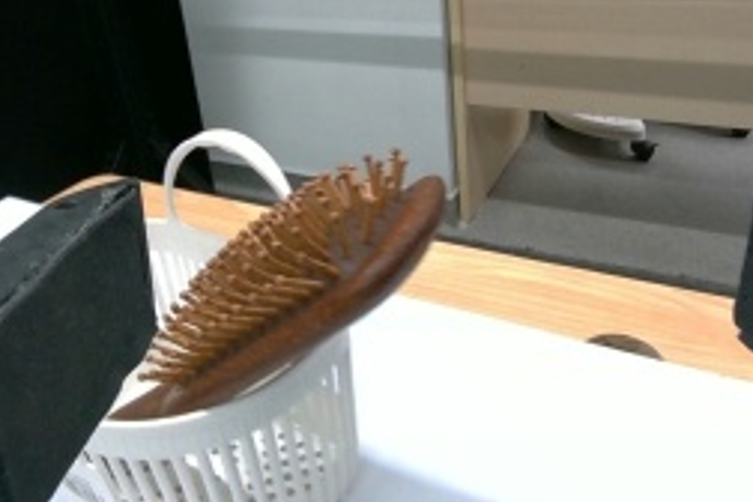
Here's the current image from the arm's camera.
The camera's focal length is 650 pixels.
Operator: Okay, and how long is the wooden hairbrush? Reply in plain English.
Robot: I make the wooden hairbrush about 12.5 cm.
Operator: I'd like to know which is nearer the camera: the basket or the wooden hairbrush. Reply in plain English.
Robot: That's the wooden hairbrush.
